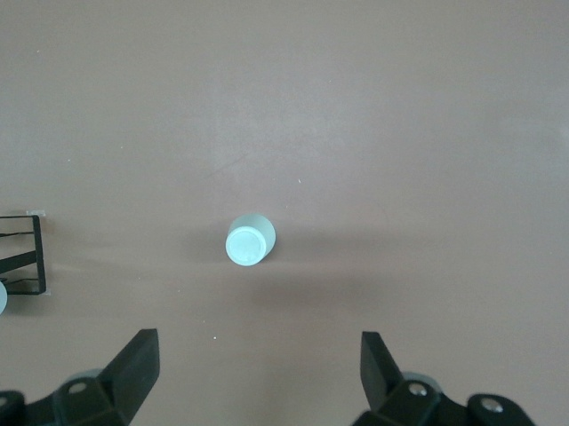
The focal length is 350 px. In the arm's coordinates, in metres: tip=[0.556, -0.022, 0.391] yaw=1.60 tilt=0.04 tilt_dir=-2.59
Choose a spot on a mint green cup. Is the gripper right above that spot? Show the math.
Mint green cup: at (250, 241)
Going straight down, the gripper lands at: (282, 231)
Offset right in the picture: about -0.042 m
Offset up in the picture: about -0.003 m
Picture right, in the arm's axes = (cos(yaw), sin(yaw)) = (cos(1.60), sin(1.60)) = (-0.029, 1.000)
Picture up, in the arm's axes = (-sin(yaw), cos(yaw)) = (-1.000, -0.029)
Move = offset right * picture right + offset up * picture up = -0.042 * (-0.029, 1.000) + (-0.003) * (-1.000, -0.029) = (0.004, -0.042) m
Target = tip + move = (0.556, -0.022) + (0.004, -0.042) = (0.560, -0.064) m
Length of the move = sqrt(0.004^2 + (-0.042)^2) = 0.042 m
Lined up (within 0.02 m)? 0.042 >= 0.02, so no
